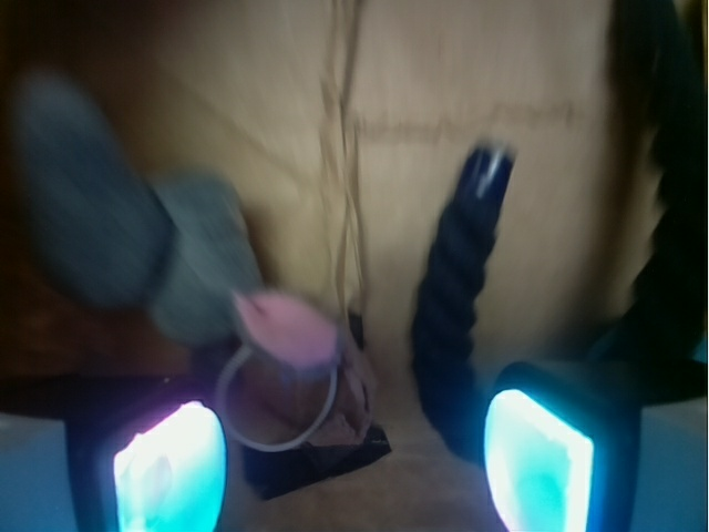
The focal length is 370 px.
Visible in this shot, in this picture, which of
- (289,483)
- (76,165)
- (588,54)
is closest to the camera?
(76,165)

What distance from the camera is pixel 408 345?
0.389 ft

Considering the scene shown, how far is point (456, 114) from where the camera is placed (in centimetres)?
10.2

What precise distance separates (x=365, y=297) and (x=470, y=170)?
49 millimetres

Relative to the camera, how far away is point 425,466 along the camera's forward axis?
0.13 m

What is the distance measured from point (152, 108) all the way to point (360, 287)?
0.273ft

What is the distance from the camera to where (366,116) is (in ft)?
0.34

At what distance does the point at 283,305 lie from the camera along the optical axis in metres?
0.09

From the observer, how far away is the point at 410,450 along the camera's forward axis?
0.12 meters

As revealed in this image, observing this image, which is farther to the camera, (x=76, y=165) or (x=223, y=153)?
(x=223, y=153)

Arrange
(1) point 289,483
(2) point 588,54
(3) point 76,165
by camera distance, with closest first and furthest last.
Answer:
(3) point 76,165 < (2) point 588,54 < (1) point 289,483

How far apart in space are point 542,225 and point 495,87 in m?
0.04

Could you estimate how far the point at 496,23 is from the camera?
95mm

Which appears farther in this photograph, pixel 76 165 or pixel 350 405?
pixel 350 405

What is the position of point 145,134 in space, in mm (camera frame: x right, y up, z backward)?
(-58, 42, -108)

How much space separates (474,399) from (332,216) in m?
0.07

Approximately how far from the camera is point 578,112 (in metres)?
0.10

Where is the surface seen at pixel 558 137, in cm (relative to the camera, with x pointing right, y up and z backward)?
(6.3, 3.8, -10.1)

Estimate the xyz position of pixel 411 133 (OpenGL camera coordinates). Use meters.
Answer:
(0.021, 0.040, -0.104)

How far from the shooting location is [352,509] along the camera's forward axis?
130mm

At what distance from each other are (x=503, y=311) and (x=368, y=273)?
0.145 feet

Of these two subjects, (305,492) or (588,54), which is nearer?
(588,54)

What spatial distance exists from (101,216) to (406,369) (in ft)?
0.32
